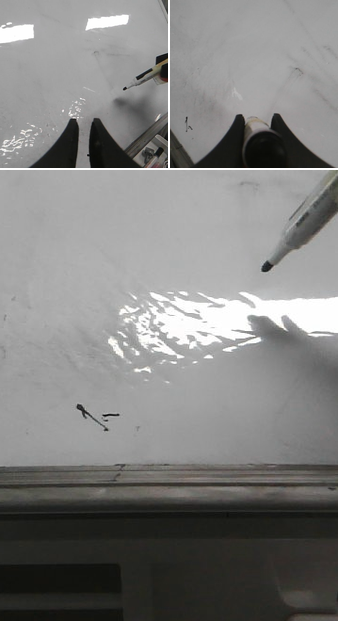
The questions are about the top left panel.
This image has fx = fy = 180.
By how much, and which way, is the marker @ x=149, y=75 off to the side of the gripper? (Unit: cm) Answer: 10.8 cm to the right or so.
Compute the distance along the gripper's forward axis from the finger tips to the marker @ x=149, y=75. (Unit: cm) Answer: Roughly 18.2 cm ahead of the tips.
